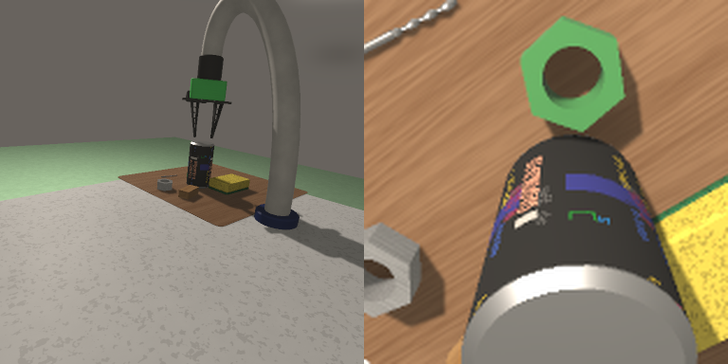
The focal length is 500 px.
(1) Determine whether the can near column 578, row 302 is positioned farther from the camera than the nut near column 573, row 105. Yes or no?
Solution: no
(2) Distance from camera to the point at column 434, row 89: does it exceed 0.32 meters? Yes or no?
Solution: no
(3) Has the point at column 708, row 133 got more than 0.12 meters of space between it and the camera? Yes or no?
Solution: yes
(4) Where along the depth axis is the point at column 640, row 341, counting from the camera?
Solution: Judging by eye, the point at column 640, row 341 is 0.13 meters from the camera.
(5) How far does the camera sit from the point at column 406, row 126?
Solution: The z-distance from the camera to the point at column 406, row 126 is 0.23 meters.
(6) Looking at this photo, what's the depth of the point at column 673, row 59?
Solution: The z-distance from the camera to the point at column 673, row 59 is 0.22 meters.
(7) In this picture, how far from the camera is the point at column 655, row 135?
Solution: Looking through the camera, the point at column 655, row 135 is about 0.23 meters away.
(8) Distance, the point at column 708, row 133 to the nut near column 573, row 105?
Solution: The distance of the point at column 708, row 133 from the nut near column 573, row 105 is about 0.07 meters.
